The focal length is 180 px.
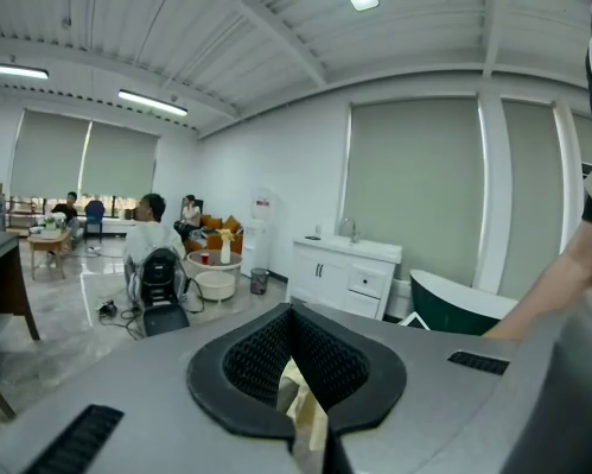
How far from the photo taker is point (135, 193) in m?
3.11

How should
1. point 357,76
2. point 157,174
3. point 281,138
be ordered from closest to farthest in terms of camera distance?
point 357,76
point 281,138
point 157,174

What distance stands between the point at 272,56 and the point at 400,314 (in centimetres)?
321.1

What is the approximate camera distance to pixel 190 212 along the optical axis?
290.0 centimetres

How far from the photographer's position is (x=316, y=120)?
2121 mm

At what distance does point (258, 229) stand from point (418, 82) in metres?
2.68

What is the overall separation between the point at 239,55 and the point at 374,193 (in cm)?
232.3

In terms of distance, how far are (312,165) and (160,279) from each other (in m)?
2.05

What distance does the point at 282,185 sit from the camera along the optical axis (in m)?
2.48

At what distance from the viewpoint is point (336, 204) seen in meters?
2.06

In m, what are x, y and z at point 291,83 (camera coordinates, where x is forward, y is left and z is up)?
(2.002, 0.043, 2.151)

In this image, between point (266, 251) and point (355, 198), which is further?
point (266, 251)

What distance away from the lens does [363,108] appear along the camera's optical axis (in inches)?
72.52

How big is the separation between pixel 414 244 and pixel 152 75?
402.1cm

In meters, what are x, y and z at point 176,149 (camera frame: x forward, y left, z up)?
(3.425, 2.849, 2.042)

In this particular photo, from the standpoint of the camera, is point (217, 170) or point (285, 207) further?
point (217, 170)

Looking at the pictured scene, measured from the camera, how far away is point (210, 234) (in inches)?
96.33

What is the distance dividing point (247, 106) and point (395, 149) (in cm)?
253.2

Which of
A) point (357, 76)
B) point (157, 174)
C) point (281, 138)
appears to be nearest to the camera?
point (357, 76)

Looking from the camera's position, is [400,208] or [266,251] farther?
[266,251]

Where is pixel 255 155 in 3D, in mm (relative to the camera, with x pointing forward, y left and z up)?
(2768, 675, 1375)

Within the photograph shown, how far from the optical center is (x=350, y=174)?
2027 millimetres

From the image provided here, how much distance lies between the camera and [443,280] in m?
1.28
